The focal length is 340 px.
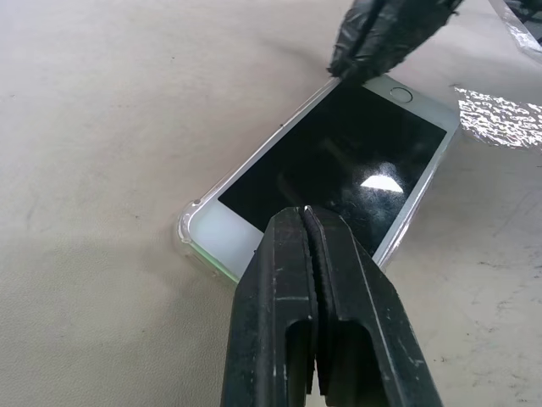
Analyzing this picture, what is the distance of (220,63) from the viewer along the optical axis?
15.2cm

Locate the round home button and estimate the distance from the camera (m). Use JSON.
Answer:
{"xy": [400, 93], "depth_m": 0.160}

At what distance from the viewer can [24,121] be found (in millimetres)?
114

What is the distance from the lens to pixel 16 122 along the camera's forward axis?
0.371 ft

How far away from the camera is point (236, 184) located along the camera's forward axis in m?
0.114

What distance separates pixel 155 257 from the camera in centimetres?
9.6

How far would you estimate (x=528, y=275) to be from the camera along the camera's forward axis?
0.114 meters

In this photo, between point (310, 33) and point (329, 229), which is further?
point (310, 33)

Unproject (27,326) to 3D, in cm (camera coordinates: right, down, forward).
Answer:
(-5.9, 3.0, 8.0)

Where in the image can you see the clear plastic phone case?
(184, 225)

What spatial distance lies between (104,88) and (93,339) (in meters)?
0.095

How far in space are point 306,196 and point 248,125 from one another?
0.131ft

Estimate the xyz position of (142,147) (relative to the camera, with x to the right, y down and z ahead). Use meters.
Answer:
(-0.045, -0.020, 0.117)

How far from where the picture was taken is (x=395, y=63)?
0.471ft

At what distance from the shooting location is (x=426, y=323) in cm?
9.8

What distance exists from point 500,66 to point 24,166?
253 mm

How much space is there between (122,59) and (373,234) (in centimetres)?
12.5

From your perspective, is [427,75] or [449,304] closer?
[449,304]

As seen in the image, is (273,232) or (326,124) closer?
(273,232)
